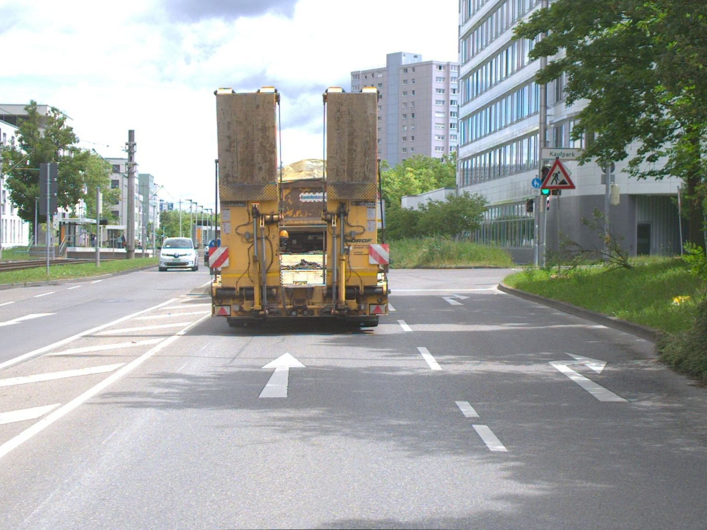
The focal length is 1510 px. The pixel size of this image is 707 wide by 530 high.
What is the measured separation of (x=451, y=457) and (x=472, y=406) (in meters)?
2.51

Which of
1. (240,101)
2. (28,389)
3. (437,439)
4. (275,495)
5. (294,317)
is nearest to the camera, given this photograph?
(275,495)

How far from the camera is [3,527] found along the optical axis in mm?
7568

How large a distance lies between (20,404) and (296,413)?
2.42 meters

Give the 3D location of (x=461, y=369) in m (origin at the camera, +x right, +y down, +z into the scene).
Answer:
(1.14, 1.10, 16.06)

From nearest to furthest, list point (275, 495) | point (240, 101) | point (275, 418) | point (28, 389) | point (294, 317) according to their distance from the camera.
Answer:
point (275, 495) → point (275, 418) → point (28, 389) → point (240, 101) → point (294, 317)

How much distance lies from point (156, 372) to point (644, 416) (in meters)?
5.29

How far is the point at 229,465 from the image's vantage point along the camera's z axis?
31.3 feet

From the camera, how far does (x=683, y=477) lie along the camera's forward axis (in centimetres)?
955

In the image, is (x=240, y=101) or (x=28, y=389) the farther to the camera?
(x=240, y=101)

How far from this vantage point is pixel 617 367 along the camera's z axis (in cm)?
1645

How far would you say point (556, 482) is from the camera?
9260 mm

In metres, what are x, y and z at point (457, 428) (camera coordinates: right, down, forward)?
(0.79, 1.24, 11.54)

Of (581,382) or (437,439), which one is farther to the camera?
(581,382)

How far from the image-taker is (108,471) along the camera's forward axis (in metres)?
9.36

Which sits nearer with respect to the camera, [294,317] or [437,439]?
[437,439]

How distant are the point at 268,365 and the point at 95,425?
5.02 m

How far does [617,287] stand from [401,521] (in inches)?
842

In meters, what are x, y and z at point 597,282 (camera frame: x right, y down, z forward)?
(4.85, 0.34, 30.19)

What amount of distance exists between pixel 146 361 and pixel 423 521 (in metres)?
9.02

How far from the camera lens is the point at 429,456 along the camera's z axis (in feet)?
33.3

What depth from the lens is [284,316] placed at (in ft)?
80.2

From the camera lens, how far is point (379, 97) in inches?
825
